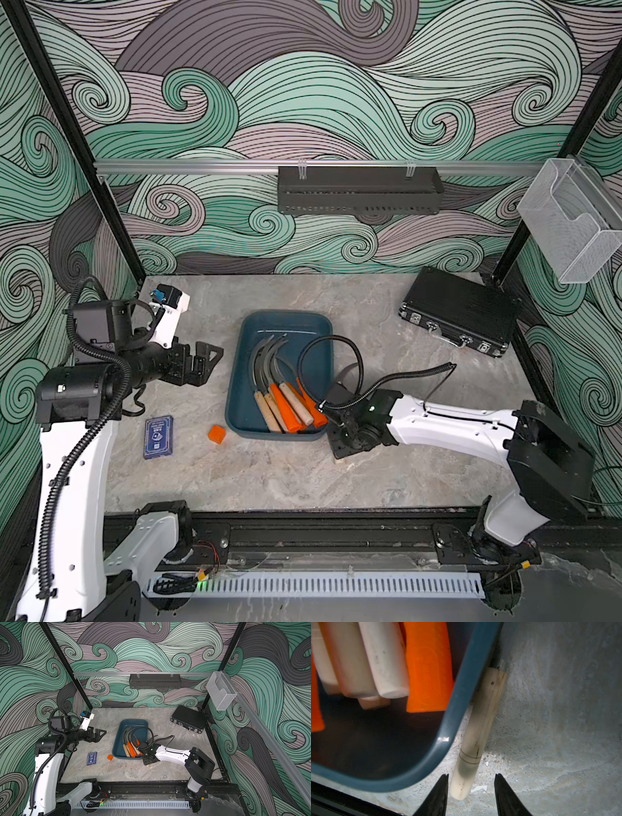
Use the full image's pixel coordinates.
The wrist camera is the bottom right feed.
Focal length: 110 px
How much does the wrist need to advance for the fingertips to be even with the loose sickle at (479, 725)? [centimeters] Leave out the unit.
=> 2.3
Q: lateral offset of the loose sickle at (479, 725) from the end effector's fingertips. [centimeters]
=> 0.8 right
